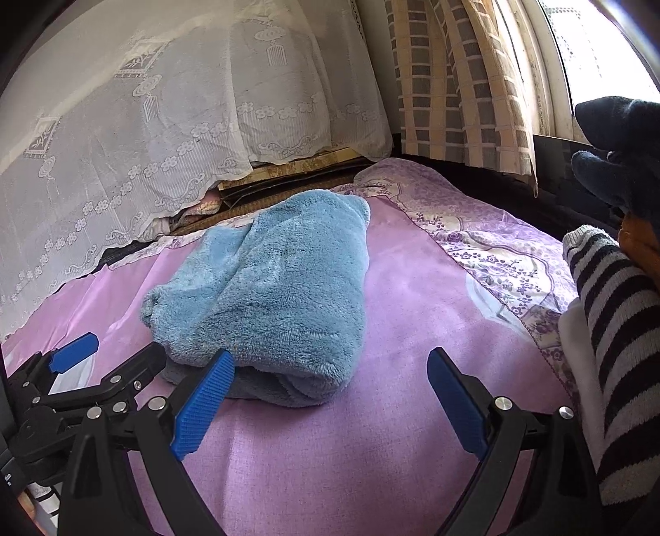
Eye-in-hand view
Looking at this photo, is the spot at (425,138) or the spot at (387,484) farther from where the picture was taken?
the spot at (425,138)
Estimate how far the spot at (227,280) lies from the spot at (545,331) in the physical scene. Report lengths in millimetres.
279 mm
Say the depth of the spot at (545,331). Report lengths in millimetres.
160 mm
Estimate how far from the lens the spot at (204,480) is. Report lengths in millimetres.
110 mm
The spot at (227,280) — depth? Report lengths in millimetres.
197 mm
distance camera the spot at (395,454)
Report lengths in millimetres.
120 mm
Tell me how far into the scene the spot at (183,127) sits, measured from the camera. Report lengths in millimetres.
499 mm
